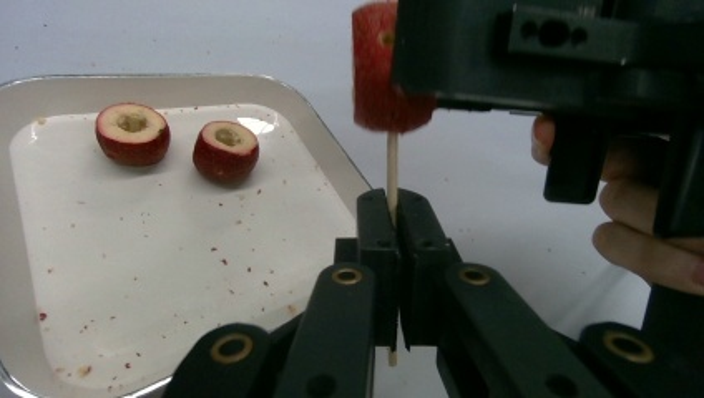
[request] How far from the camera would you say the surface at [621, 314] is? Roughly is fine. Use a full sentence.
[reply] Along the camera's viewing axis, the surface at [621, 314] is 9 inches out.
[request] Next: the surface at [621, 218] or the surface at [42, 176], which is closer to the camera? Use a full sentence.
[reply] For the surface at [621, 218] versus the surface at [42, 176], closer to the camera is the surface at [621, 218].
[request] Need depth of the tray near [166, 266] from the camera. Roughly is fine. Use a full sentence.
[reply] The range from the camera to the tray near [166, 266] is 6 inches.
